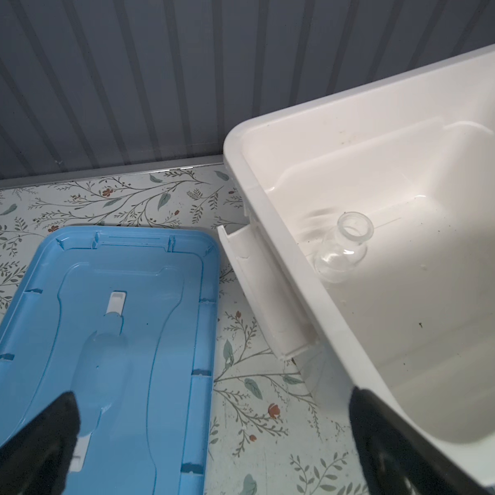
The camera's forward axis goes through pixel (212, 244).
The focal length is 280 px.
**Report the vector from the camera to the blue lid as three numbers in cm, with axes x right, y up, z forward.**
(-8.9, -11.2, 30.1)

